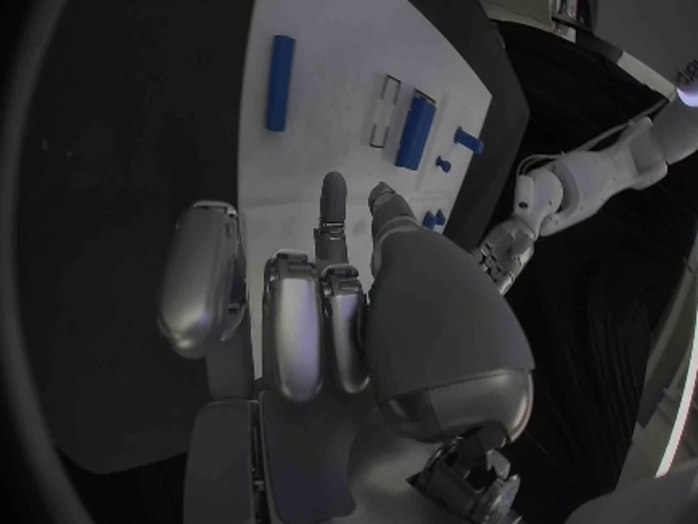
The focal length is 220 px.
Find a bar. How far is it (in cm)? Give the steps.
Pixel: (280, 79)
Edge pixels: (273, 132), (284, 36)
Apparent size = √((284 − 273)² + (132 − 36)²) = 97 px
Physical size ≈ 5.2 cm
Distance from the camera = focal length × physical size / apparent size = 220 × 5.2 / 97 = 11.8 cm
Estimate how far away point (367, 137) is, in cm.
20.5
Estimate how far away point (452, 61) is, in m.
0.233
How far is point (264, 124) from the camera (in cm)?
13.9
